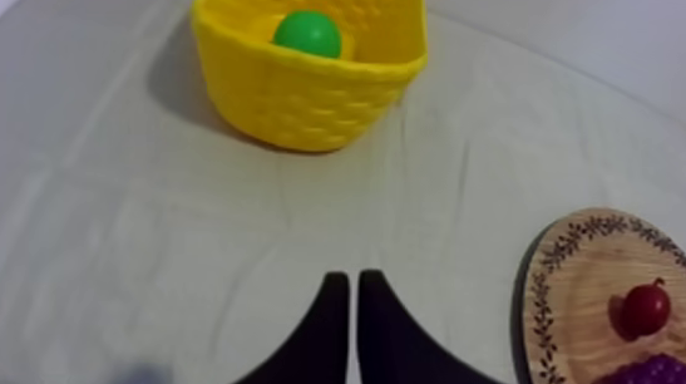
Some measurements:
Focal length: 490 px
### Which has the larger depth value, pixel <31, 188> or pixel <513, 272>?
Pixel <513, 272>

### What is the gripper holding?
Nothing

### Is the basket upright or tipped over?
The basket is standing upright.

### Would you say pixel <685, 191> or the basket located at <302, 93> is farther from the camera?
Pixel <685, 191>

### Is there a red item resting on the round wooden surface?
Yes, there is

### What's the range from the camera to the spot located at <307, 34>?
Approx. 43.5 cm

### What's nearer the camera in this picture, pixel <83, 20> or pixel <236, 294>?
Pixel <236, 294>

